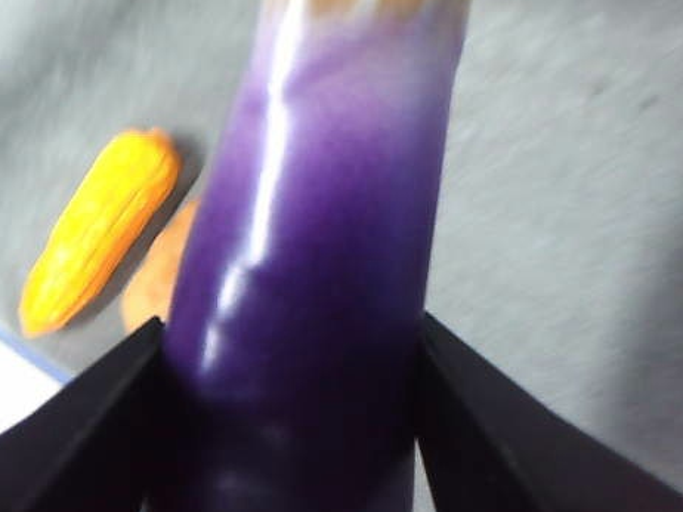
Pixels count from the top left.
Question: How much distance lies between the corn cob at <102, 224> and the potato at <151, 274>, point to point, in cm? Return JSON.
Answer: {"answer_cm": 6}

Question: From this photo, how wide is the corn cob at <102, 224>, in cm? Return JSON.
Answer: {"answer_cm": 4}

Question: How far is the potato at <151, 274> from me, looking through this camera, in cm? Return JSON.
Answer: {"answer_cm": 34}

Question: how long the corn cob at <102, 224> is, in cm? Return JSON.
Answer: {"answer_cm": 14}

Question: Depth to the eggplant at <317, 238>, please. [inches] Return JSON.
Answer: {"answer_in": 4}

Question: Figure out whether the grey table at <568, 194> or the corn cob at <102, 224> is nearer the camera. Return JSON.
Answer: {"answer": "grey table"}

